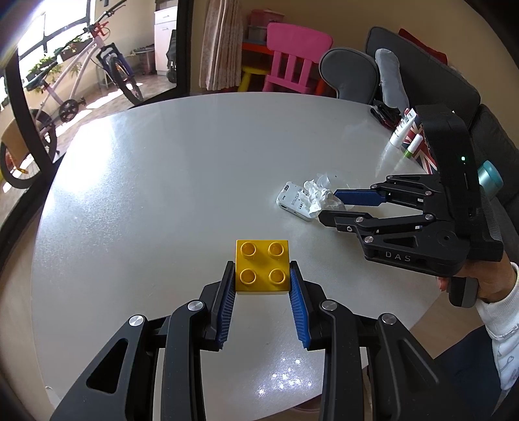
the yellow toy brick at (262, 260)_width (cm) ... 3.0
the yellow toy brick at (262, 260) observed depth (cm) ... 11.2
